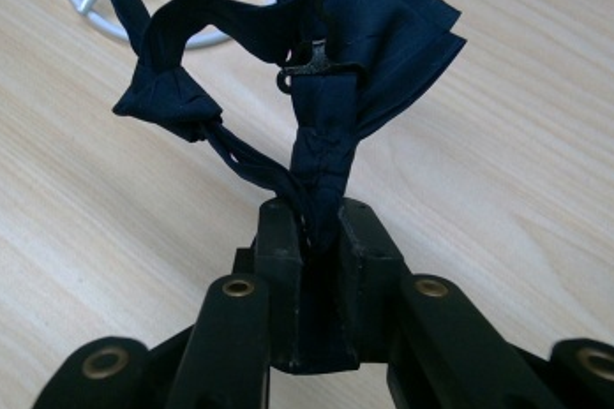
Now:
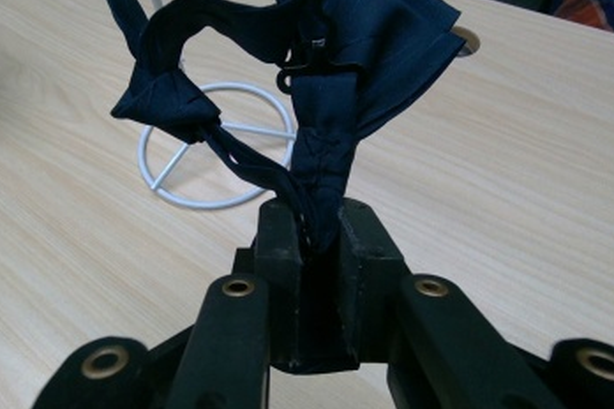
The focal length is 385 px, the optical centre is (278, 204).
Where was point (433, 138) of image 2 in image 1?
out of view
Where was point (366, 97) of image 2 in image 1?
on the gripper
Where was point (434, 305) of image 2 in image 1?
on the gripper
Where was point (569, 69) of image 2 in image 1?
out of view
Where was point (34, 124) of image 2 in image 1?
out of view
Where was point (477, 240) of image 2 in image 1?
[550, 117]
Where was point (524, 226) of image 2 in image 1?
out of view
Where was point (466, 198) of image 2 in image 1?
[542, 57]
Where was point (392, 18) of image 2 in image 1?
on the gripper
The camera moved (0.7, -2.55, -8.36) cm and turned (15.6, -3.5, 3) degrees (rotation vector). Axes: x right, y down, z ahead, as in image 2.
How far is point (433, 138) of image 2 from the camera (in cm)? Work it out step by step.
Match in image 1: out of view, so can't triangulate
Depth ≈ 32.5 cm
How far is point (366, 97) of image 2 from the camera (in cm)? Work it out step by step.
Match in image 1: it moves with the camera, so can't triangulate
Depth ≈ 8.8 cm
